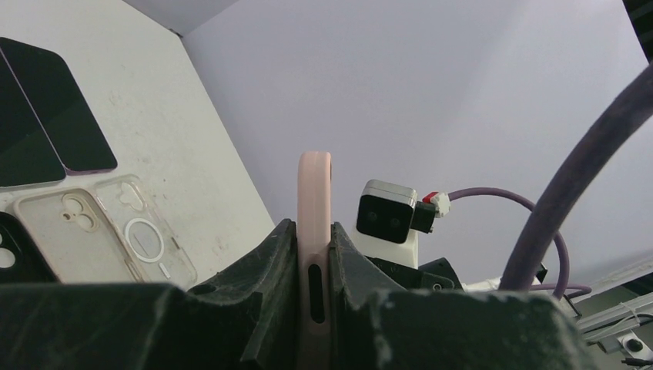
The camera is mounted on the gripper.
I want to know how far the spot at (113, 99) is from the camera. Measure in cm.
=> I'd say 44.7 centimetres.
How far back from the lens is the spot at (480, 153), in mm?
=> 771 millimetres.
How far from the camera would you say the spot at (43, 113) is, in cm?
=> 32.3 centimetres or so.
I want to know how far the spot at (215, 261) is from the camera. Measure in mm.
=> 487 millimetres from the camera.
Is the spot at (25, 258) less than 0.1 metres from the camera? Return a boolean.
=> False
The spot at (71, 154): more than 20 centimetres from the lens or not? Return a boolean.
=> True
